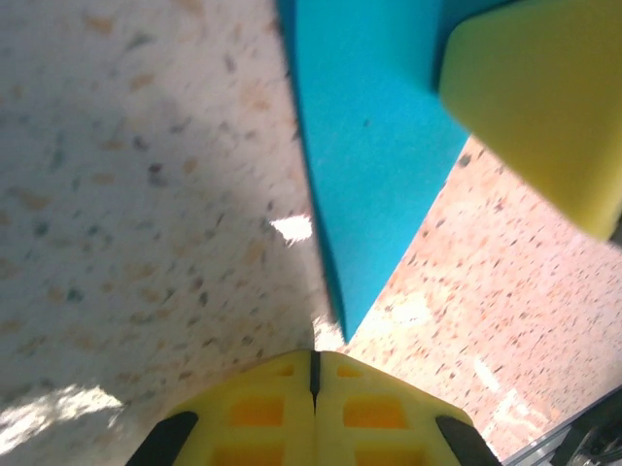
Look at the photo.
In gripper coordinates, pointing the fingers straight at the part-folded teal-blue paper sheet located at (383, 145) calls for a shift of 1.3 cm right and 5.4 cm up.
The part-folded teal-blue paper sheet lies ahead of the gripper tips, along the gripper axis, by 0.7 cm.
